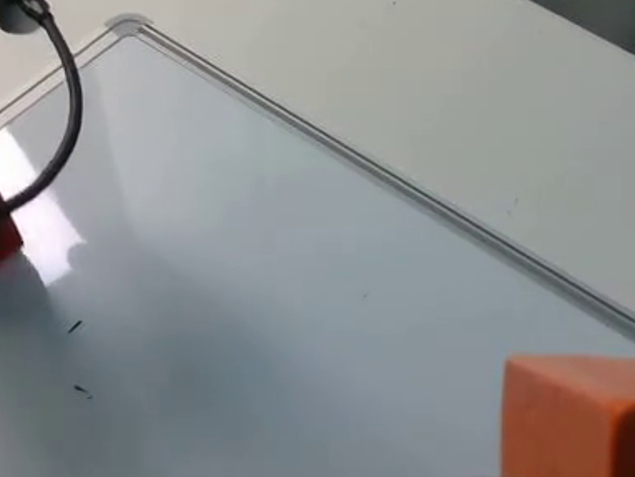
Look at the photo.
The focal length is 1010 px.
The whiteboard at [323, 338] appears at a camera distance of 22.0 inches.
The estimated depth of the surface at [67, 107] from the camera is 26.1 inches.
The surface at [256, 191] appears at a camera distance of 24.5 inches.
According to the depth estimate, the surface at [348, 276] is 23.0 inches from the camera.
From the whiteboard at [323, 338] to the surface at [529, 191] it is 6.6 inches.
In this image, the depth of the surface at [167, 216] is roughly 24.0 inches.
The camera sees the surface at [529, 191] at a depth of 24.6 inches.
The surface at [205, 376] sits 21.5 inches from the camera.
